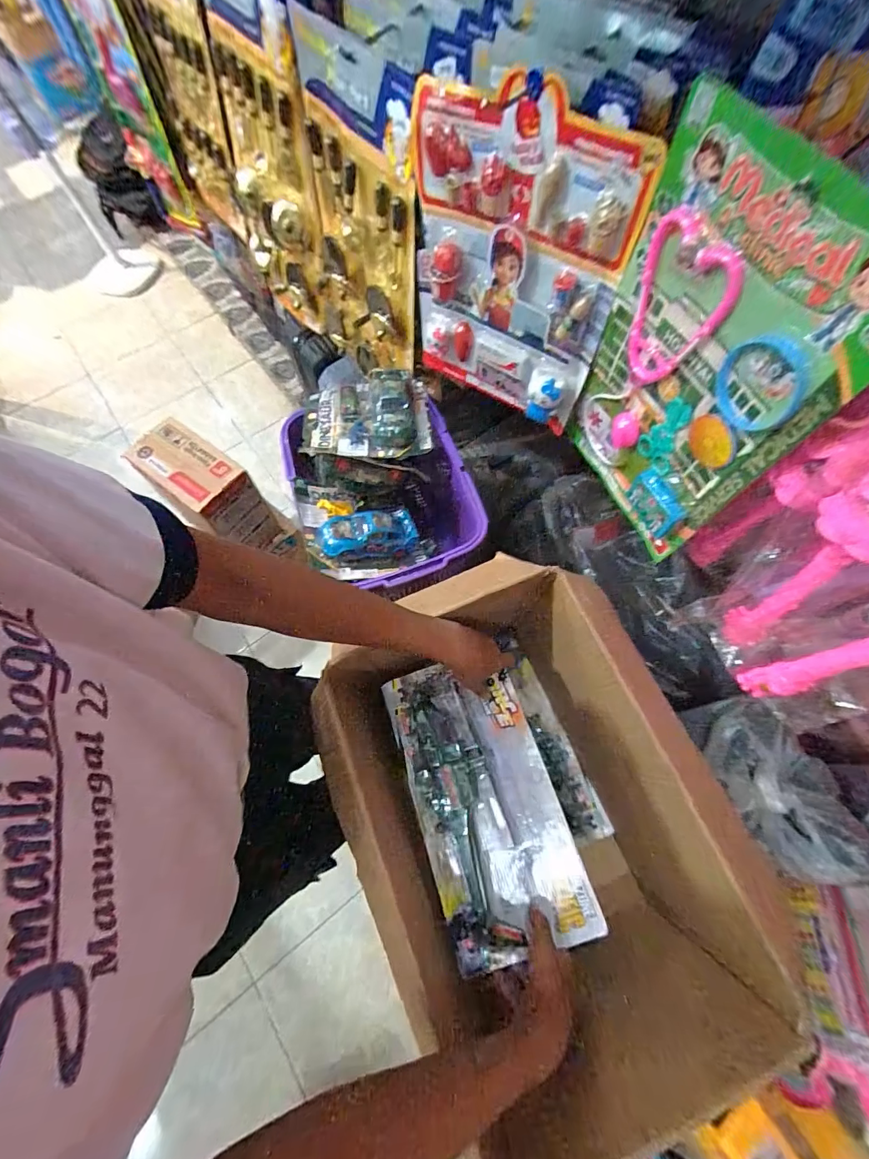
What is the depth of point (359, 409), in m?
0.727
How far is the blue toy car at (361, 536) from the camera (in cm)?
68.9
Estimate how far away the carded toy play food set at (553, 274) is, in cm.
59.1
